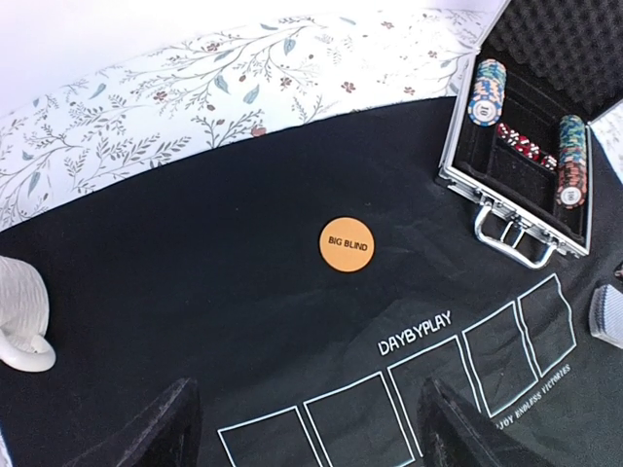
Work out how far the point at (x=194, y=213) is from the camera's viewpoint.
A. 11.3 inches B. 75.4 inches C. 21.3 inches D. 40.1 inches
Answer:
A
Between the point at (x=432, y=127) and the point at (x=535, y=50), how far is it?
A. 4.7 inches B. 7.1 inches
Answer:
B
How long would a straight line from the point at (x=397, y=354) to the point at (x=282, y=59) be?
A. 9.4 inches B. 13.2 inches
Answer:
B
